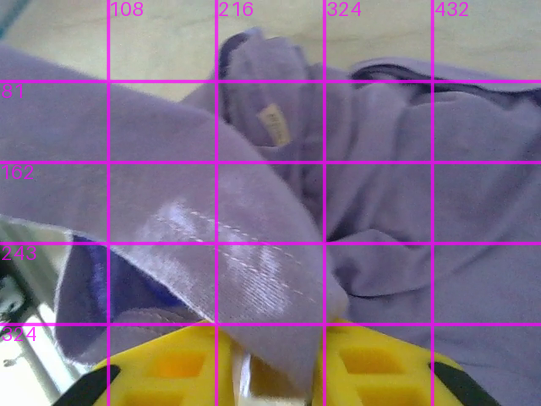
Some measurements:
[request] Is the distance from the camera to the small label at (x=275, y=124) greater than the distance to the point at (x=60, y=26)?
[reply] No
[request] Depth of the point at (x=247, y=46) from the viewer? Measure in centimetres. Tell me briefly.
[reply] Depth: 26.6 cm.
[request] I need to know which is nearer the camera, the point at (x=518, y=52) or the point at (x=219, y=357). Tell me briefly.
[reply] The point at (x=219, y=357) is in front.
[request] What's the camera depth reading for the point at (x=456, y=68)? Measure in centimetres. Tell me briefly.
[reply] Roughly 25.1 cm.
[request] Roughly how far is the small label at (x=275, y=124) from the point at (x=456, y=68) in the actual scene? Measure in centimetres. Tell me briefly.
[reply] roughly 14.5 cm
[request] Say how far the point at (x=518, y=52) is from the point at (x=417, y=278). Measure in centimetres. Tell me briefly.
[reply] Around 20.4 cm, point to point.
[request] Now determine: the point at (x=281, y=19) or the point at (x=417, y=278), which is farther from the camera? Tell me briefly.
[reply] The point at (x=281, y=19) is deeper.
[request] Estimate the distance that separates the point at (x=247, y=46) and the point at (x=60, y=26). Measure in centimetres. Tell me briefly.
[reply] Close to 35.5 cm.
